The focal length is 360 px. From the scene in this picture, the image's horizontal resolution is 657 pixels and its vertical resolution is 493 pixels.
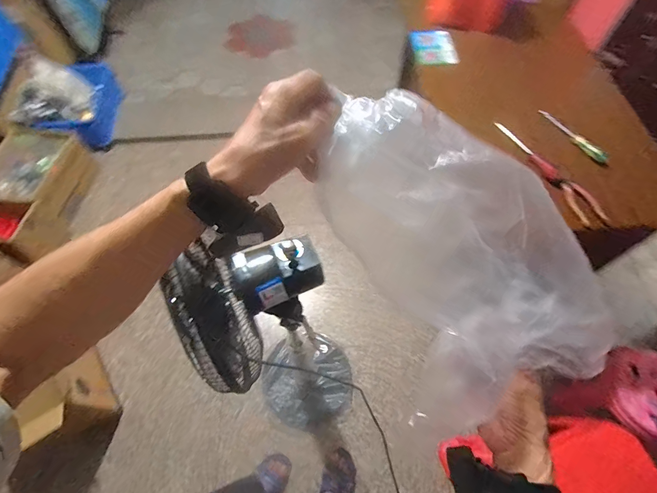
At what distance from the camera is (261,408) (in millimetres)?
1303

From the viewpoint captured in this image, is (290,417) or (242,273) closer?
(242,273)

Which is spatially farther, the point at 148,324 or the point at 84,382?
the point at 148,324

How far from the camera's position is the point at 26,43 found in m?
1.80

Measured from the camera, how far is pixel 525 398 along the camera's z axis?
1.241 ft

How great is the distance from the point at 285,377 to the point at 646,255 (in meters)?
1.65

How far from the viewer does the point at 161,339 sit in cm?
143.1

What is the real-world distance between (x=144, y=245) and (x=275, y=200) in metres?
1.33

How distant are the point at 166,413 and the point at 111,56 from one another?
201.4cm

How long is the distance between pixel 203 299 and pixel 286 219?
38.64 inches

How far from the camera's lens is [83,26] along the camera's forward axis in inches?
77.96

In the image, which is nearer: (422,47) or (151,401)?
(422,47)

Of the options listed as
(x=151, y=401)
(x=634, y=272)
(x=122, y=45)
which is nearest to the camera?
(x=151, y=401)

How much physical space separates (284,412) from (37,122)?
1.70m

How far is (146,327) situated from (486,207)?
1440 mm

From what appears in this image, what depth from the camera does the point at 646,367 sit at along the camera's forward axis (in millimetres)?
1119

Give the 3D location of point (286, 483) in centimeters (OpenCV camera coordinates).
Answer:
(-13.9, 78.7, 119.4)

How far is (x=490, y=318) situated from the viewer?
16.67 inches

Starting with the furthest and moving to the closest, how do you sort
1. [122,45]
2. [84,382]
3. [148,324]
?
[122,45]
[148,324]
[84,382]

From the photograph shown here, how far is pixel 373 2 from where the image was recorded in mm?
2176

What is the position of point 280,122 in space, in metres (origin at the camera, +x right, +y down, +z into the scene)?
(-0.042, -0.109, 0.317)

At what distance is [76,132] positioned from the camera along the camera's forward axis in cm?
160.2

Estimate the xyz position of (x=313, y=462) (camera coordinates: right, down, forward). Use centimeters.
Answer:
(-5.2, 73.5, 122.3)
